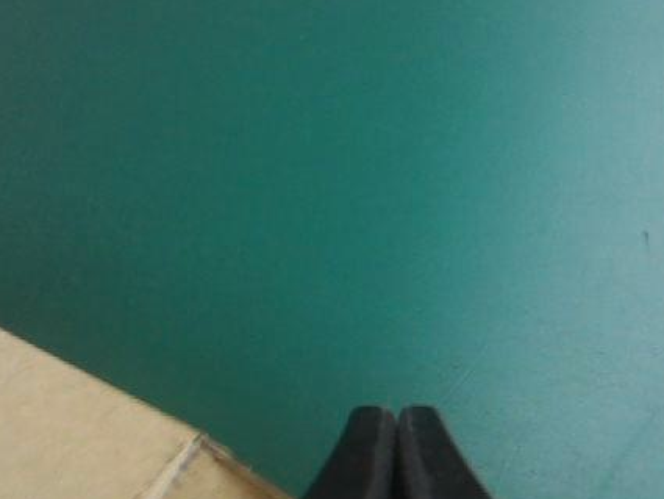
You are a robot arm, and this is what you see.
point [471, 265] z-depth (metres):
0.41
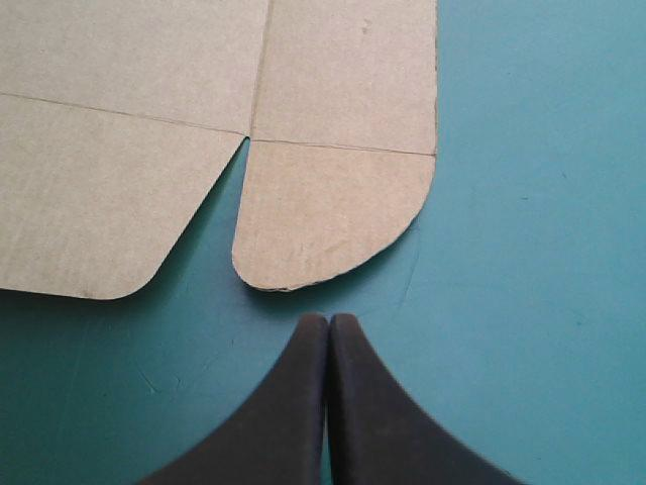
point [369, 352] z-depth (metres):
0.10
